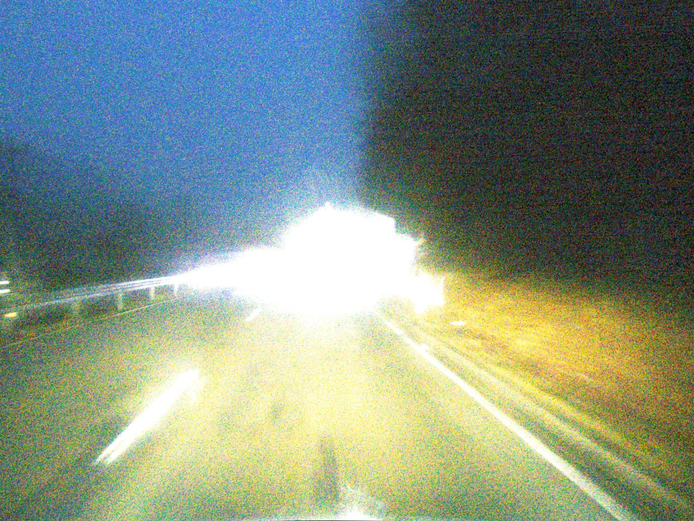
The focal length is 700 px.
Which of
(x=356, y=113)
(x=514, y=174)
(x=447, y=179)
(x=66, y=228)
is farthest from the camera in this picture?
(x=66, y=228)

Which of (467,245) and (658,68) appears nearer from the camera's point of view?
(658,68)

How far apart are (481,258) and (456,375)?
52.8 feet

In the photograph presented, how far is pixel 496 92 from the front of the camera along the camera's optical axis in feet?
64.9

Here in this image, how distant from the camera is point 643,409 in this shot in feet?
21.9

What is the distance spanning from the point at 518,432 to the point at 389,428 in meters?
1.15

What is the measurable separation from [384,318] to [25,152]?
16.2 m

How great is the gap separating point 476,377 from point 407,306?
9740 mm

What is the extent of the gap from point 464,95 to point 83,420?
20801mm

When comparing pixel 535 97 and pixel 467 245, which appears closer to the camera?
pixel 535 97

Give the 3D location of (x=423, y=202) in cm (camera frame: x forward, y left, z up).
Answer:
(2629, -288, 206)

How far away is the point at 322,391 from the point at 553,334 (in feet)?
14.7

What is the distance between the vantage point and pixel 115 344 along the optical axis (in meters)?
11.8

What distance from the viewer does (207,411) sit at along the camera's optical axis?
6.84 m

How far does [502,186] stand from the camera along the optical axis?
21113 mm

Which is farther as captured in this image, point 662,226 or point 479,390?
point 662,226

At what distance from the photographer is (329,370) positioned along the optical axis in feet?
30.4

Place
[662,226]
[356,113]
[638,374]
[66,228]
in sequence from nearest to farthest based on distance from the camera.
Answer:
[638,374] → [662,226] → [356,113] → [66,228]

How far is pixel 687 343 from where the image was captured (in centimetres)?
792

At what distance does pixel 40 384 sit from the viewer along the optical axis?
819cm

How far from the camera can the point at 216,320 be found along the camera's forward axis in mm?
16792

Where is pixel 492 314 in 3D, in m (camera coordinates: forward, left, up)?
(14.40, -2.97, -1.05)

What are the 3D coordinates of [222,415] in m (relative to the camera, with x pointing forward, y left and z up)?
(6.66, 1.19, -1.41)
